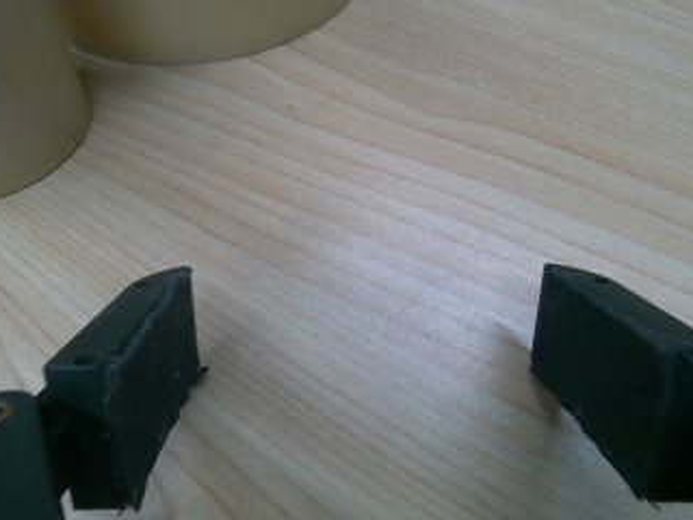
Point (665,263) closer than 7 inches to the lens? Yes
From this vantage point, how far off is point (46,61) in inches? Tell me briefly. Depth: 4.4 inches.
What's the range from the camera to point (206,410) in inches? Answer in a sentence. The camera is 3.9 inches from point (206,410).
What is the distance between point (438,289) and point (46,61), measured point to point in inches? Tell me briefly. Roughly 4.4 inches in a straight line.
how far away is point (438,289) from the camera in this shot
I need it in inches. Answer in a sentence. Its depth is about 4.5 inches.
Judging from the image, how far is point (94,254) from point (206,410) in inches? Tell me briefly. roughly 2.0 inches
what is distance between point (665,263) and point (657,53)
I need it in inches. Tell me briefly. Best guess: 3.3 inches.
